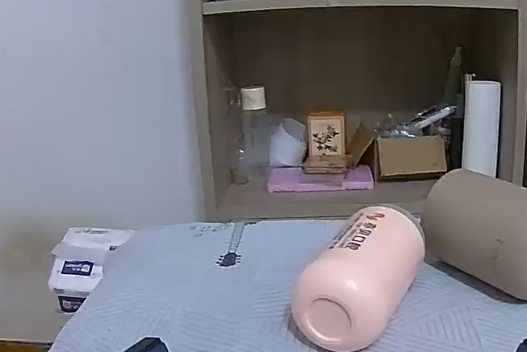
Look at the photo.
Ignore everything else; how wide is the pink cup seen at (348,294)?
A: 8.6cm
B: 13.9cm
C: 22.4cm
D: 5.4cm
D: 5.4cm
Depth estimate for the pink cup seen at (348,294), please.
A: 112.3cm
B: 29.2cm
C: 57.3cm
B: 29.2cm
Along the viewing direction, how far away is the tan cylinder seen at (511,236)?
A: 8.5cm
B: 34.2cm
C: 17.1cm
B: 34.2cm
